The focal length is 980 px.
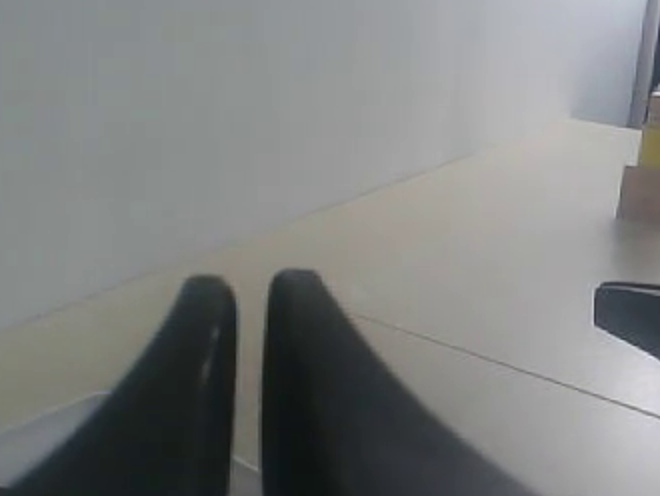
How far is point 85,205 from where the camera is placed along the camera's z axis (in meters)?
0.990

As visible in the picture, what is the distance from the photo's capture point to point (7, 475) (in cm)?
71.7

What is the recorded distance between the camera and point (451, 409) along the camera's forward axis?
89.9cm

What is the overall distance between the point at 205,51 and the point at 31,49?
0.867 feet

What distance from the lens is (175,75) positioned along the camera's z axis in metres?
1.058

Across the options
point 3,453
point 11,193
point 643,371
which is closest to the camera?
point 3,453

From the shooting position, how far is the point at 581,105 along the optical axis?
242.0cm

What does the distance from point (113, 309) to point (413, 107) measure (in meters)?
0.745

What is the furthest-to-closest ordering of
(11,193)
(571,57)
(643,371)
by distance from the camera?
(571,57) → (643,371) → (11,193)

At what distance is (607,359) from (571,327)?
8.0cm

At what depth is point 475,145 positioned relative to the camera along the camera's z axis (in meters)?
1.883

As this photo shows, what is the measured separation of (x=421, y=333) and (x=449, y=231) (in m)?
0.387

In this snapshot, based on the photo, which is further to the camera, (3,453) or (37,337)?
(37,337)

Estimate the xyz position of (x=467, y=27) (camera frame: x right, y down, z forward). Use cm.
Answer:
(24.0, -38.6, 171.3)

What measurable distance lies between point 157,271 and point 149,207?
0.084m

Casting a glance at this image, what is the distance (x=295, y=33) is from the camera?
49.05 inches

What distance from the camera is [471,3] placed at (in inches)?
67.15

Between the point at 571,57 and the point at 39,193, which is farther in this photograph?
the point at 571,57

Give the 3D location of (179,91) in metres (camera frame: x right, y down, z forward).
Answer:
(-0.167, -0.173, 1.069)

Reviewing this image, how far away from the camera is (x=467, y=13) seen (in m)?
1.698

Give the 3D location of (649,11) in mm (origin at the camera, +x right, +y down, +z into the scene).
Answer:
(880, -657, 2752)

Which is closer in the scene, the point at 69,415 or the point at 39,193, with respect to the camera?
the point at 69,415

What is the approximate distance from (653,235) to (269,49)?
658 mm
